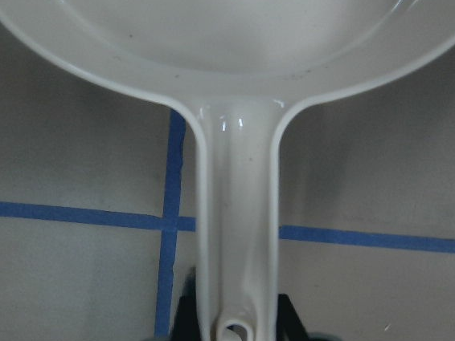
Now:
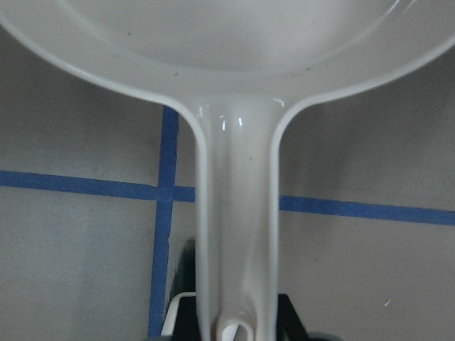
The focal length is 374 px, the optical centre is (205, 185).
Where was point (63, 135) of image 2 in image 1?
[71, 169]
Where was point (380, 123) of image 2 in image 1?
[377, 155]
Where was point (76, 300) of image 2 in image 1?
[83, 326]
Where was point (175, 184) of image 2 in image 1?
[179, 214]
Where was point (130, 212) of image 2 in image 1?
[136, 241]
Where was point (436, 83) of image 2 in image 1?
[430, 117]
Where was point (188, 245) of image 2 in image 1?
[191, 272]
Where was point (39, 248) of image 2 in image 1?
[48, 276]
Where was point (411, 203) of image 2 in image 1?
[409, 231]
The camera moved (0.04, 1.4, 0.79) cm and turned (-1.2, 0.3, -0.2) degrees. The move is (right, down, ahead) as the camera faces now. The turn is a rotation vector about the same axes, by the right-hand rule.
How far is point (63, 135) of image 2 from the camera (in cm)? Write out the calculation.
In image 1: (71, 169)
Lens distortion: small
Corrected for the turn = (71, 169) rotated by (1.2, -0.3, 0.2) degrees = (69, 161)
Parallax in y = 161 - 135 = 26 px
Pixels from centre = 161 - 185 = -24 px
Depth = (focal length * move down - pixels from centre * move ahead) / parallax = (374 * 1.4 - (-24) * 0.79) / 26 = (523.6 - (-18.96)) / 26 = 542.56 / 26 = 20.9 cm
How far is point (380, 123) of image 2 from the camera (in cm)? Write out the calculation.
In image 1: (377, 155)
Lens distortion: small
Corrected for the turn = (377, 155) rotated by (1.2, -0.3, 0.2) degrees = (375, 148)
Parallax in y = 148 - 123 = 25 px
Pixels from centre = 148 - 185 = -37 px
Depth = (focal length * move down - pixels from centre * move ahead) / parallax = (374 * 1.4 - (-37) * 0.79) / 25 = (523.6 - (-29.23)) / 25 = 552.83 / 25 = 22.1 cm
